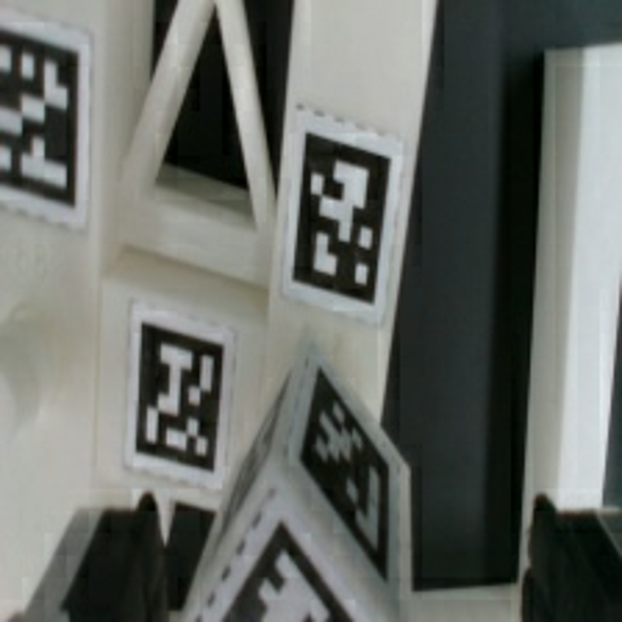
What distance is point column 309, row 212 from the camera at (cm)?
Answer:
10 centimetres
Need depth of point column 426, row 140 from the camera. Answer in cm.
Answer:
20 centimetres
Point column 143, row 151 from point column 429, row 515, distance (cm)?
Answer:
18 centimetres
